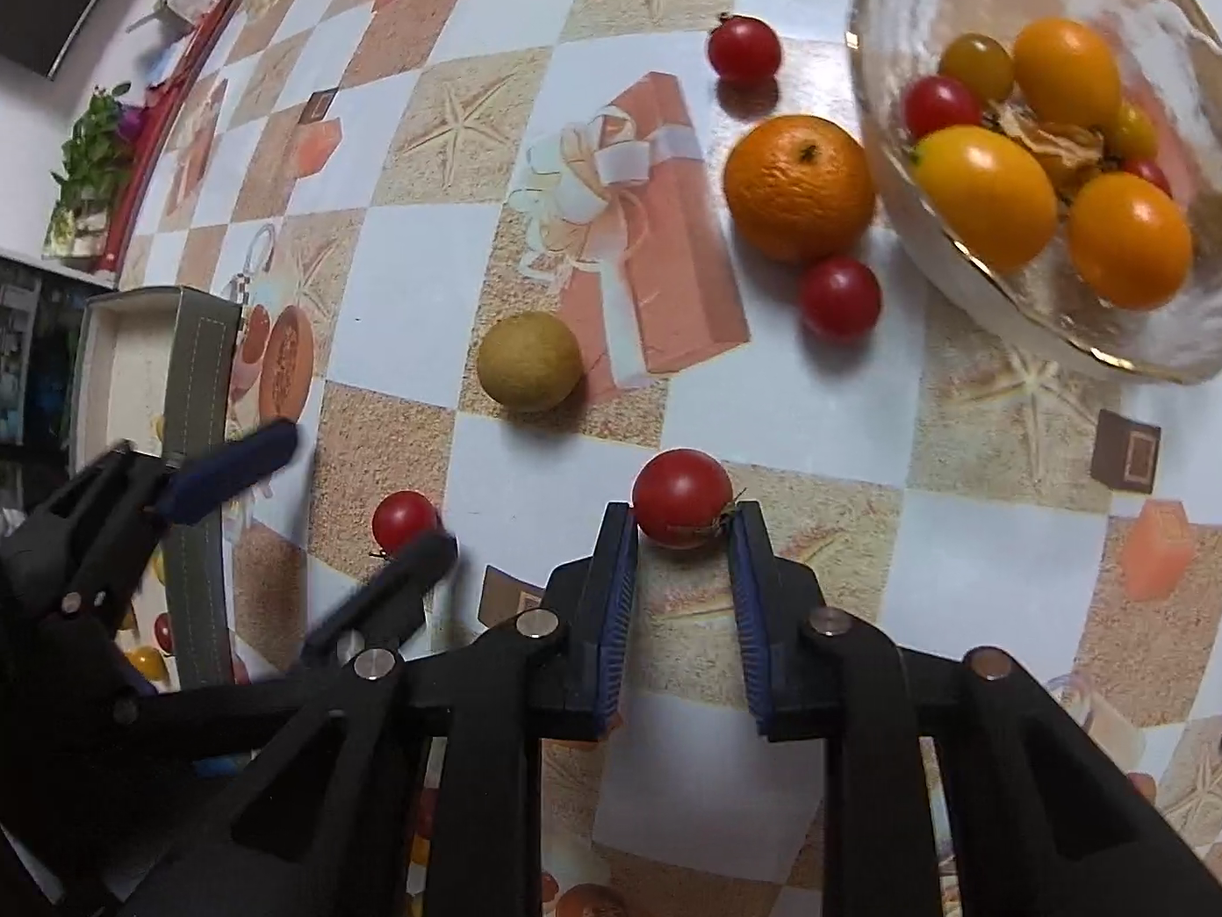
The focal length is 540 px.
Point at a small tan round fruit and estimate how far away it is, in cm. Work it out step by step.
Location: (528, 353)
Edge pixels: (516, 314), (540, 410)
Size in pixels = sqrt((540 - 516)**2 + (410 - 314)**2) = 99 px
Actual size ~ 2.4 cm
Distance = focal length * actual size / size in pixels = 540 * 2.4 / 99 = 13.1 cm
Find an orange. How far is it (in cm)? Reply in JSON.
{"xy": [797, 183], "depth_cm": 10.9}
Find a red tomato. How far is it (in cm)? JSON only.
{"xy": [934, 104], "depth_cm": 10.9}
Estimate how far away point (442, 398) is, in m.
0.154
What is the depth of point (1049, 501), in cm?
11.4
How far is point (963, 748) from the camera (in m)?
0.053
